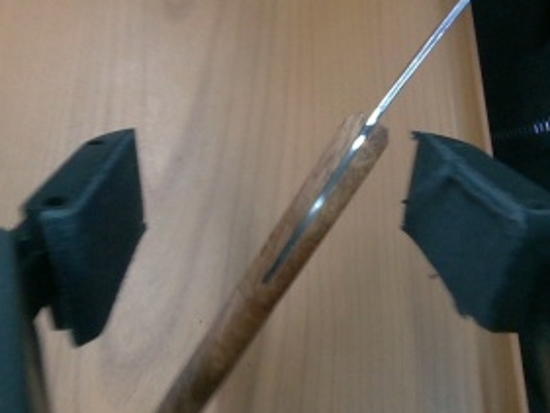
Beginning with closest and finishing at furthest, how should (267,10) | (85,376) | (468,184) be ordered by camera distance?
(468,184) → (85,376) → (267,10)

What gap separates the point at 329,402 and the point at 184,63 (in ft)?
0.527

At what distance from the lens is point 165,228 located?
0.177 metres

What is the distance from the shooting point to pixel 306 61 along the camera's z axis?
20.4 cm

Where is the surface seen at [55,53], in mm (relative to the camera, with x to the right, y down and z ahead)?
(-107, -75, 199)

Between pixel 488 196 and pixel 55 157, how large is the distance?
172mm

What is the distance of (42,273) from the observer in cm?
7.8

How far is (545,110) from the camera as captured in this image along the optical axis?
7.43 inches

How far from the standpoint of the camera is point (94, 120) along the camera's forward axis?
19.0 centimetres

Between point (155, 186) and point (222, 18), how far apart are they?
3.67 inches

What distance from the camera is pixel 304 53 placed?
0.674 ft

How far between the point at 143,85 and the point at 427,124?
13.3 cm

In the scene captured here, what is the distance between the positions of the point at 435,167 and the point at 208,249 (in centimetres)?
10.2

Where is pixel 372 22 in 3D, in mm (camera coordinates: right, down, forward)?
(48, -91, 212)

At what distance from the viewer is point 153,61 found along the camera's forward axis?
0.200m

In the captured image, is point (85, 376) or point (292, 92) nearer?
point (85, 376)

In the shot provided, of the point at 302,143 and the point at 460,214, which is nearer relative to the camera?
the point at 460,214

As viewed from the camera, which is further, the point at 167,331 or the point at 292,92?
the point at 292,92

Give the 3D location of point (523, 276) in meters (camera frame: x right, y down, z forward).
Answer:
(0.046, 0.013, 0.082)

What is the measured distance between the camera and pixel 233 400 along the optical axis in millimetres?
160

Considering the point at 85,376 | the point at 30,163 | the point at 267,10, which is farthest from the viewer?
the point at 267,10

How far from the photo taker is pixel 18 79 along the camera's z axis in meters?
0.194

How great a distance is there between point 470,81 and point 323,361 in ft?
0.461
